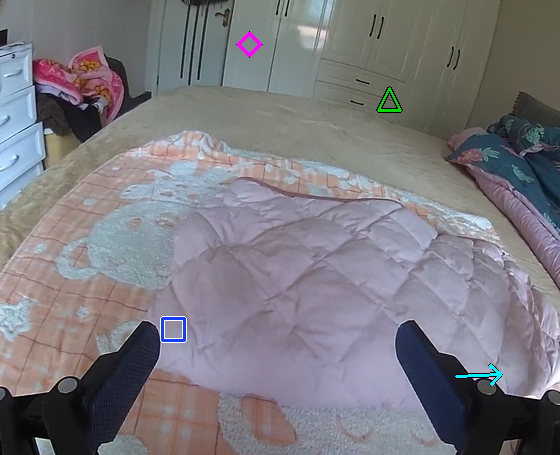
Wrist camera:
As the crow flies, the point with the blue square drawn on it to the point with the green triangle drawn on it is 2658 millimeters.
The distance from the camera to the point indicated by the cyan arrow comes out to 228 millimeters.
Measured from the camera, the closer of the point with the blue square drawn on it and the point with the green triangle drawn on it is the point with the blue square drawn on it.
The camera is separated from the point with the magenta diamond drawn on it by 2069 millimeters.
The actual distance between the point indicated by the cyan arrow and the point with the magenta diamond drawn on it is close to 2552 millimeters.
